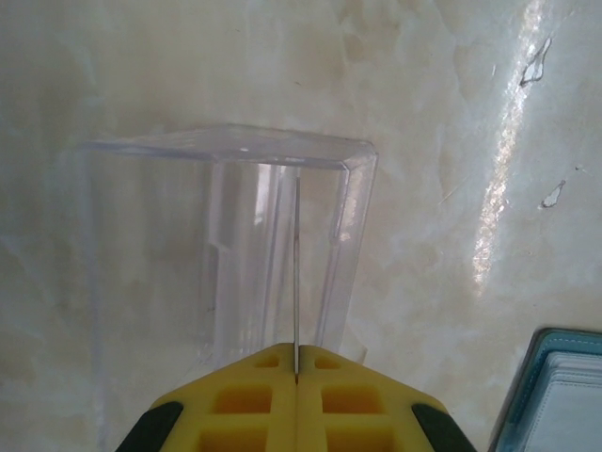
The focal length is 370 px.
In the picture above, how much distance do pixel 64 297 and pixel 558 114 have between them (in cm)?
22.4

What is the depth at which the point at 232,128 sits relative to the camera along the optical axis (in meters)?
0.144

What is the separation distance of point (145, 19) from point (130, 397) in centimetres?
17.7

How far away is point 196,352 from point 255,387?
0.398ft

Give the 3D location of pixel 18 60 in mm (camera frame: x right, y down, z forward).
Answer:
(-102, -62, 135)

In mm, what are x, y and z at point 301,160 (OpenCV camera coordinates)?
(3, -27, 147)

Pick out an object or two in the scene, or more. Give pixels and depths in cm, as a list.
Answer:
- credit card (296, 273): 16.2 cm
- card holder (555, 391): 17.1 cm

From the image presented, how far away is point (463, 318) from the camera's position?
17.3cm

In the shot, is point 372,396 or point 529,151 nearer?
point 372,396

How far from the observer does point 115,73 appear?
13.7 cm

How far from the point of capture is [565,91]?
13.8cm

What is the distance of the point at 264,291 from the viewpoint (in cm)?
16.8

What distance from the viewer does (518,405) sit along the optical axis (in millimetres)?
187

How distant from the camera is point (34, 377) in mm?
187

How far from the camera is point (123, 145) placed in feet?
0.480

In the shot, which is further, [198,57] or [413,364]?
[413,364]

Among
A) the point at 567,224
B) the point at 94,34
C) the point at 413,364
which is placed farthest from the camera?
the point at 413,364

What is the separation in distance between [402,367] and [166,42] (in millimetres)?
176
